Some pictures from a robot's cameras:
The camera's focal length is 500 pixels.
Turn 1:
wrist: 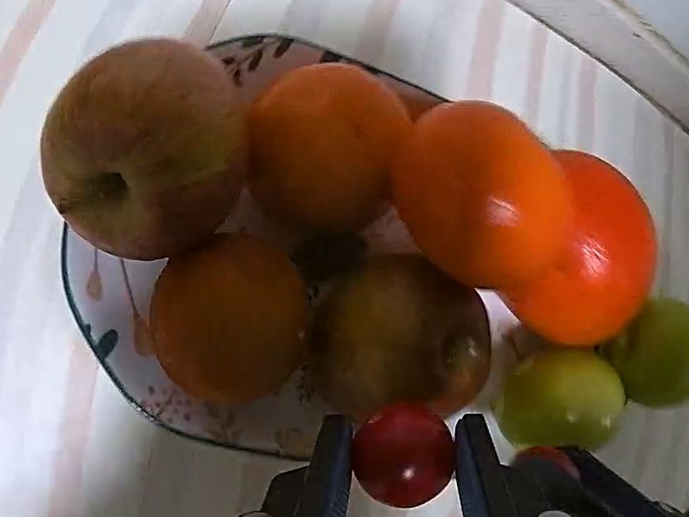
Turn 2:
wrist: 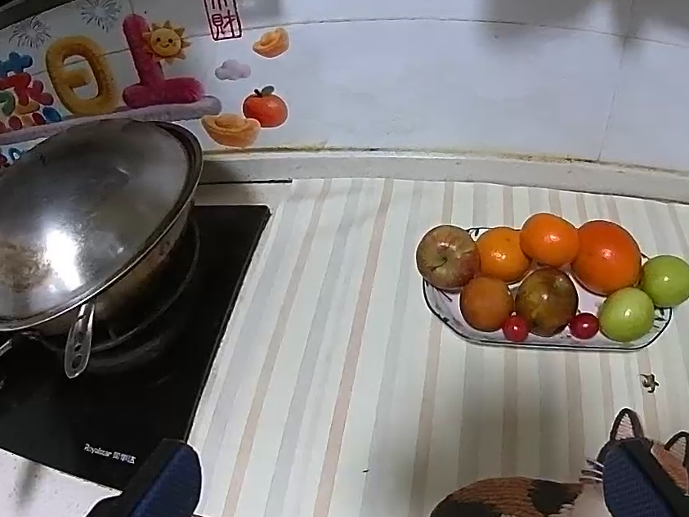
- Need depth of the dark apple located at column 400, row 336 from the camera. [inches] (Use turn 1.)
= 6.0
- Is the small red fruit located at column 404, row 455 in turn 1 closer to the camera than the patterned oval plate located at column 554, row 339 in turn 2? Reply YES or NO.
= YES.
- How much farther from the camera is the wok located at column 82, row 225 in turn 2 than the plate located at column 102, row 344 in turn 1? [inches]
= 9.6
